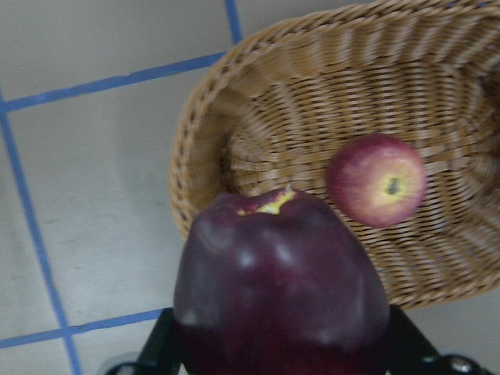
Any idea how wide the red apple seen at column 376, row 179 is? About 76 mm
Can you tell how far the red apple seen at column 376, row 179 is from the camera? About 278 mm
what is distance between the red apple seen at column 376, row 179 and the basket seen at column 405, row 69 About 121 mm
I want to know how far the basket is from the camera. About 330 mm
